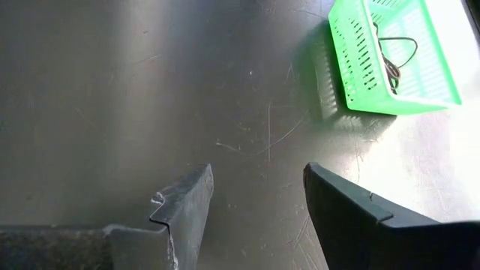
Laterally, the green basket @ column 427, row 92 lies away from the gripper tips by 20.0 cm right.
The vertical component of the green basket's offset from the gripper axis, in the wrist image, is 0.6 cm up.
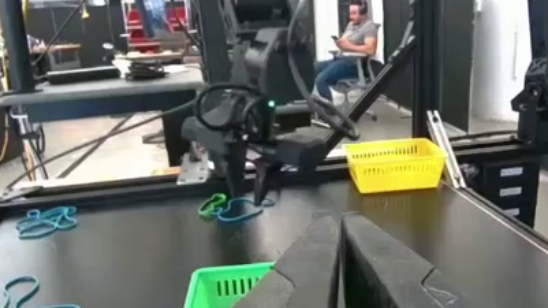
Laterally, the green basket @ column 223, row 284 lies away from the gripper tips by 8.0 cm left.
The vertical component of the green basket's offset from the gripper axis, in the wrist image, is 19.4 cm down.
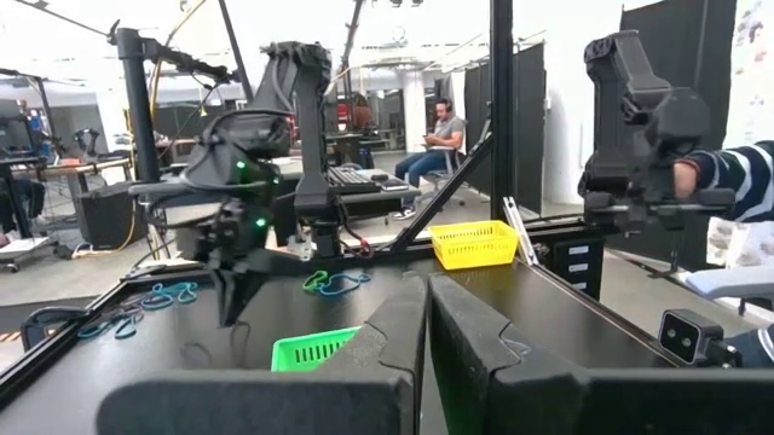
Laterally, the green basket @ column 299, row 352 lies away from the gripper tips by 10.5 cm left.
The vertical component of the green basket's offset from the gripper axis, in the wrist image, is 21.0 cm down.
